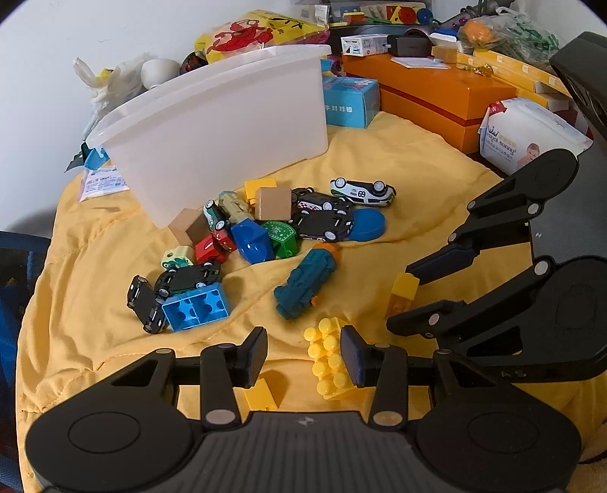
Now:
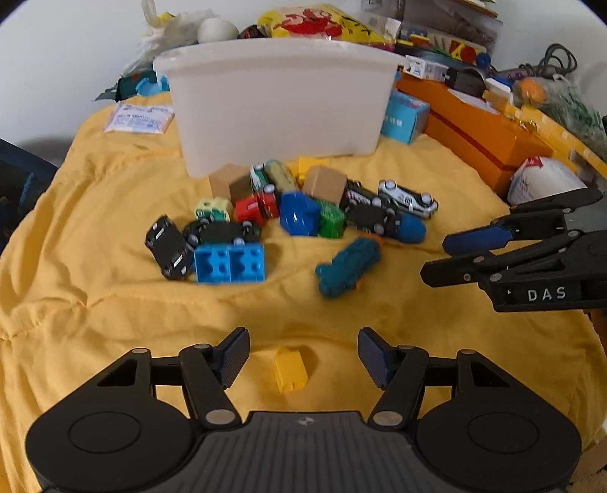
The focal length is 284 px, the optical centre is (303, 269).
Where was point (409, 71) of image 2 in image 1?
[348, 52]
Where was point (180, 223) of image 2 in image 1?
[153, 277]
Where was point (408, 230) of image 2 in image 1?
[364, 226]
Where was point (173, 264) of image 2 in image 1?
[151, 319]
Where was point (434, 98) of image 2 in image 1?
[380, 72]
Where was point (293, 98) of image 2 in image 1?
[224, 127]
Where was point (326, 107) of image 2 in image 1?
[260, 124]
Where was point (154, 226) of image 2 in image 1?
[131, 287]
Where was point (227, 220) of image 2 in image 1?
[190, 265]
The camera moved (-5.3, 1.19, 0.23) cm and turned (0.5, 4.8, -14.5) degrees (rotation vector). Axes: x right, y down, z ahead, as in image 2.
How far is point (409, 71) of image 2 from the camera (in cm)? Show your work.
In image 1: (348, 52)
Lens distortion: too large to triangulate
Depth by eye ≈ 40.4 cm
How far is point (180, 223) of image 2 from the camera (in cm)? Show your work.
In image 1: (153, 277)
Lens distortion: too large to triangulate
Depth by eye ≈ 23.4 cm
